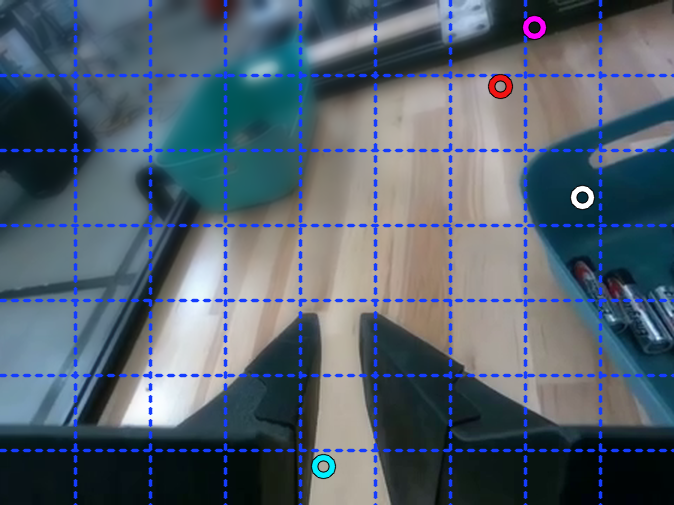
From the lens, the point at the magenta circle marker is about 49 cm away.
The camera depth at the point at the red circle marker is 46 cm.
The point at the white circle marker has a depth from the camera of 28 cm.
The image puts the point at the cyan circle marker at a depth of 26 cm.
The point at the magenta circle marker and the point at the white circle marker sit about 30 cm from each other.
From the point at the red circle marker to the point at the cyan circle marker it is 39 cm.
